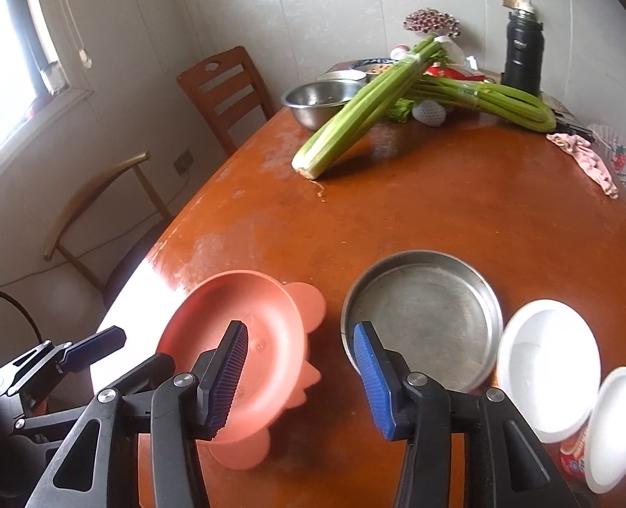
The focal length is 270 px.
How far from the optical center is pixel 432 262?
0.239 meters

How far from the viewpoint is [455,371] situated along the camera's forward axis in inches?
7.23

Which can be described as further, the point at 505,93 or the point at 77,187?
the point at 77,187

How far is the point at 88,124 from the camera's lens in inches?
24.01

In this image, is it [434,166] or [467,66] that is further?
[467,66]

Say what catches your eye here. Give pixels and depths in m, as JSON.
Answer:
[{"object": "steel pan", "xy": [422, 321], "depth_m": 0.217}]

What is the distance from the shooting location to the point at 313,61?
0.934 metres

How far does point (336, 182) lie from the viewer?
0.356 meters

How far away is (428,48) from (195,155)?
1121 millimetres

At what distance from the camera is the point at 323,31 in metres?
0.810

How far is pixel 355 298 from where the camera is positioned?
0.230m

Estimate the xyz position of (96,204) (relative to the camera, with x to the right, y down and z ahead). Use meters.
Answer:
(-0.747, -0.177, 0.707)

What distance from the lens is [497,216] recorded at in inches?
10.86

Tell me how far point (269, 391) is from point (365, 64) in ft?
2.518

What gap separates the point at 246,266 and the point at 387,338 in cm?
16.7

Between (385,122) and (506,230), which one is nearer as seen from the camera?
(506,230)

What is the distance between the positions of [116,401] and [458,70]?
70.3 cm

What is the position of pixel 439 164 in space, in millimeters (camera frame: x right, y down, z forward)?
(186, -131, 351)
